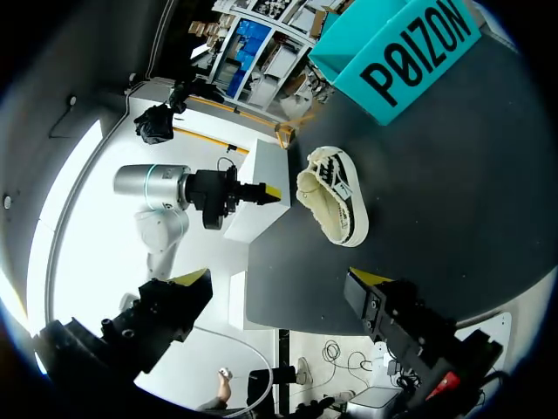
More than 90 mm wide: is that true of the sneaker seen at x=323, y=181? Return a boolean.

True

What's the distance to the teal shoebox from the camera position, in mm? Number only.

207

What's the camera depth reading for the sneaker seen at x=323, y=181, in mm? Number only.

331

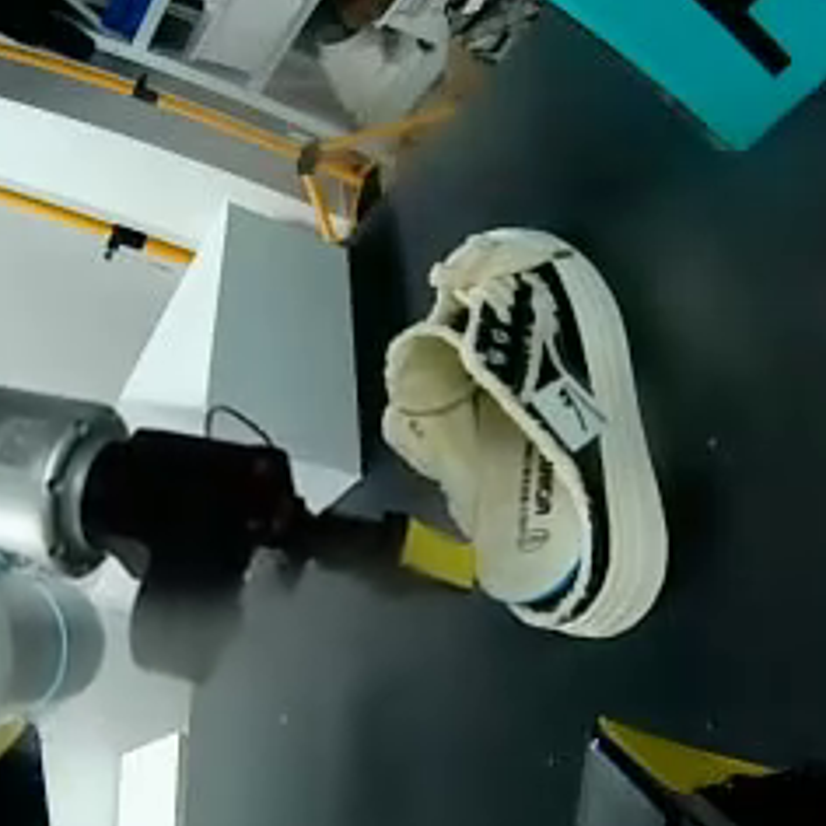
More than 180 mm wide: is that true of the shoe seen at x=512, y=407? Return a boolean.

False

What's the distance to the shoe seen at x=512, y=407 from the camera position, in mm? Number only.

322

